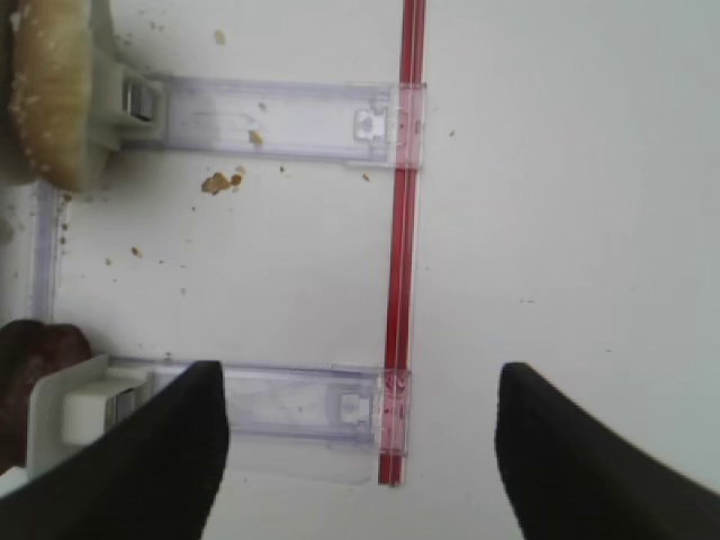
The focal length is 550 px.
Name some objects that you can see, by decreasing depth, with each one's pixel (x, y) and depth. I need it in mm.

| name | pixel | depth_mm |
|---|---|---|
| clear plastic strip | [43, 268] | 253 |
| brown crumb | [218, 182] | 252 |
| clear plastic strip | [368, 408] | 251 |
| clear plastic strip | [360, 124] | 251 |
| red strip | [414, 16] | 250 |
| dark brown food item | [30, 351] | 204 |
| bread bun | [56, 42] | 168 |

